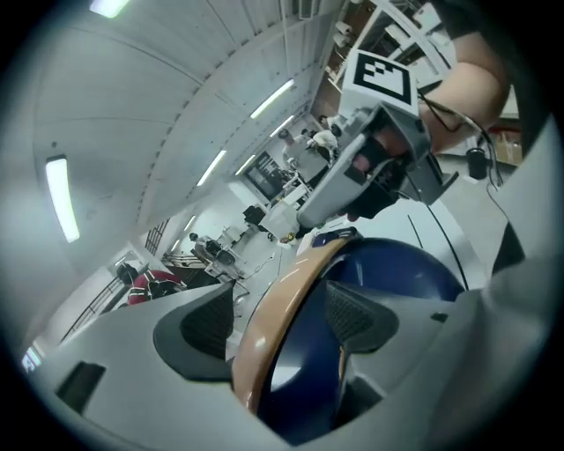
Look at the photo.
The real-world distance between the surface at (195, 260) and the surface at (196, 215) is approximately 2.06 m.
Between the surface at (229, 174) and the surface at (186, 154), the lens is nearest to the surface at (186, 154).
The difference in camera distance, the surface at (196, 215) minus the surface at (250, 261), is 1.33 m.
From the camera's viewpoint, the closer of the surface at (322, 100) and the surface at (195, 260) is the surface at (322, 100).
